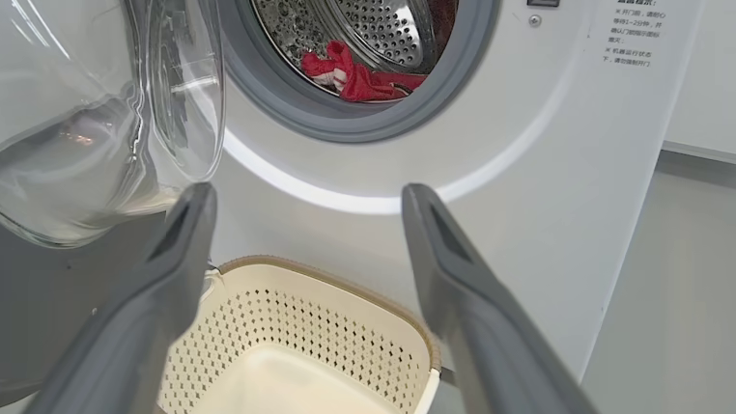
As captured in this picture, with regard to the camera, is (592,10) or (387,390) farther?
(387,390)

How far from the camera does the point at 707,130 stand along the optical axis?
3.042ft

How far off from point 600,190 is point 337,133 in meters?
0.243

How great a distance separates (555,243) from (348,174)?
0.213 meters

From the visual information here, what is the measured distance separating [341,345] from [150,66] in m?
0.422

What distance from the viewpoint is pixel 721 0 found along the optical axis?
80.9 centimetres

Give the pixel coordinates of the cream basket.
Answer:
(415, 333)

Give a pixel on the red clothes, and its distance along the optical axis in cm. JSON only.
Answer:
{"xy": [353, 76], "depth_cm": 55.1}

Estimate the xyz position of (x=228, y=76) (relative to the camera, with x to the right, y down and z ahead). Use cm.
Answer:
(-16.1, -15.2, 53.1)

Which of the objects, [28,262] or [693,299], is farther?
[693,299]

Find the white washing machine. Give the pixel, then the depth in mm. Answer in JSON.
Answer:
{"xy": [579, 124], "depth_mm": 387}

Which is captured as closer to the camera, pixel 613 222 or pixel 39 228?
pixel 39 228

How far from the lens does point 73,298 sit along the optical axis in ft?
0.942

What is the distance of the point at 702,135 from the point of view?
93.6 centimetres

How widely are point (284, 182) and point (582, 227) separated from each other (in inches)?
12.35

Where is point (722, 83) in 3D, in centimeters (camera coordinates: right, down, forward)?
(58.7, -20.8, 87.5)

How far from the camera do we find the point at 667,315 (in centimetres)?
73.7

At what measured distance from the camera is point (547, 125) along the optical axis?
15.62 inches

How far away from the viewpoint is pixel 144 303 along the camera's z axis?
75 mm

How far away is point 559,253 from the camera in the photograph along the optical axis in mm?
457
